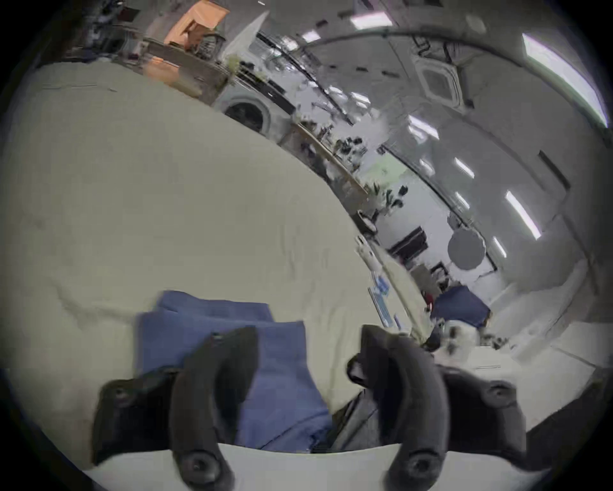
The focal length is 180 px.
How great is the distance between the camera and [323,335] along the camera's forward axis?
314 millimetres

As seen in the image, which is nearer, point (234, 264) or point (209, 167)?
point (234, 264)

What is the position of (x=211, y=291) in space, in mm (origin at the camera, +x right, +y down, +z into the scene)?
(-123, 58, 209)

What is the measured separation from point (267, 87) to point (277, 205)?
121.7 centimetres

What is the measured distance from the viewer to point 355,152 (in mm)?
4119

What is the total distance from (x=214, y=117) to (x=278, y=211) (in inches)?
21.79

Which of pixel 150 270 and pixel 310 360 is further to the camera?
pixel 310 360

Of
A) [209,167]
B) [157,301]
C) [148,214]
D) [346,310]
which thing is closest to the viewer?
[157,301]

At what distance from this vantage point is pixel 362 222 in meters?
4.069

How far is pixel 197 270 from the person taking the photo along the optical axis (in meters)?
0.209

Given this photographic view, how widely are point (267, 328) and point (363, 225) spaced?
413.7 cm

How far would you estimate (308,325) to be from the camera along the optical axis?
0.997ft

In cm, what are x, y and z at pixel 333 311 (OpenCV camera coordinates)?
(5.8, 14.6, 38.3)

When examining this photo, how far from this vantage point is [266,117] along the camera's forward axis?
121.5cm

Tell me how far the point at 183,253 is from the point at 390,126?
7979 mm

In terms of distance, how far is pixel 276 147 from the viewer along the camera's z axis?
0.955 meters

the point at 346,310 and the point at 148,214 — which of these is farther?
the point at 346,310

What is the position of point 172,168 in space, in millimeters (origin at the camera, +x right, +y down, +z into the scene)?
(-253, -147, 263)

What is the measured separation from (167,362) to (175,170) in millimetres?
318

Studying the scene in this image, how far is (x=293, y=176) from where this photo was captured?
2.613 feet

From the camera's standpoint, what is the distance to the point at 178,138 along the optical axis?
1.055ft

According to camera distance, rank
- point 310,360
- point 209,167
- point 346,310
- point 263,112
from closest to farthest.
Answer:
point 310,360, point 209,167, point 346,310, point 263,112

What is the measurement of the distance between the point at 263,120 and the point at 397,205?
11.722 ft
